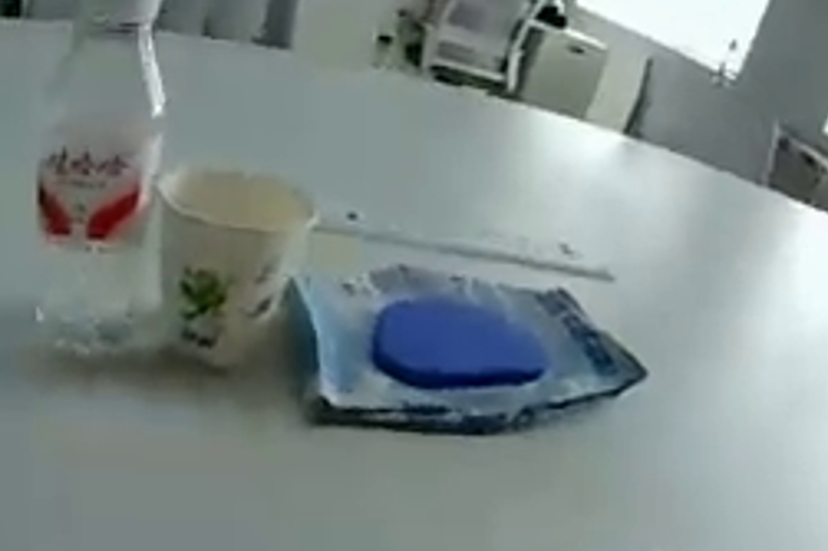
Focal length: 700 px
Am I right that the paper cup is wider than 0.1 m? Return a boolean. false
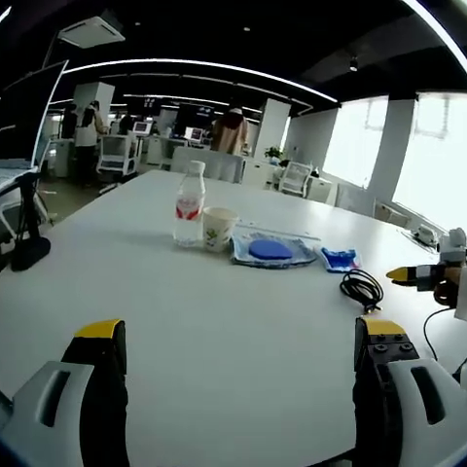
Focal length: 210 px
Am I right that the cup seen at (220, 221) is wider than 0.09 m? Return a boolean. false
